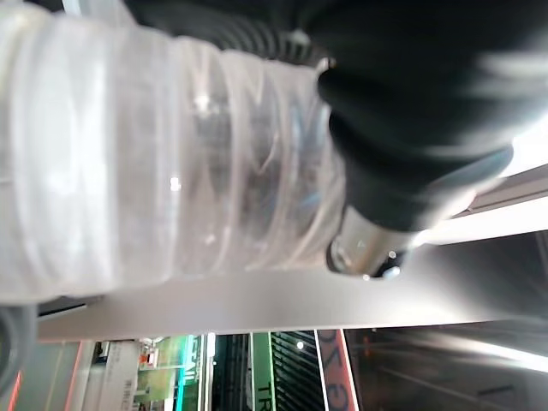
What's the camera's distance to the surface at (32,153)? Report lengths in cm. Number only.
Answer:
7.2
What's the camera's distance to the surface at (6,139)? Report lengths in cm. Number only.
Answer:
6.9
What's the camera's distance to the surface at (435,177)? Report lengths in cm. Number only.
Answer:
7.3
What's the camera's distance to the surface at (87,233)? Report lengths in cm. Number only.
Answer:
8.3
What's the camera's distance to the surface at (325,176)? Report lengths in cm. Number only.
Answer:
10.8
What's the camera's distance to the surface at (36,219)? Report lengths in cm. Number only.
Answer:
7.7
